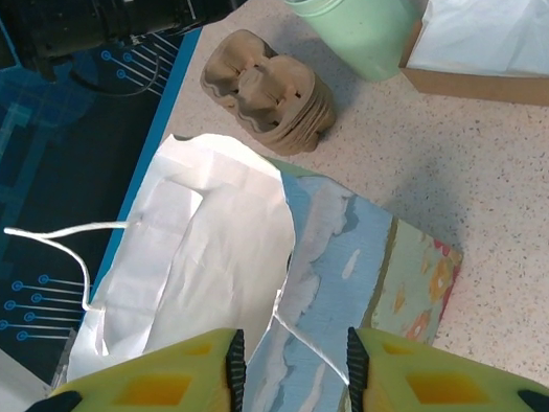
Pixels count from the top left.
Seen from the camera, the spot at (295, 2) lies at a depth of 409 mm.
In camera coordinates, the green cup at (356, 14) has a depth of 412 mm.
The scene depth at the spot at (172, 177) is 296 mm.
In the depth comparison of the spot at (273, 213) and the spot at (139, 32), the closer one is the spot at (139, 32).
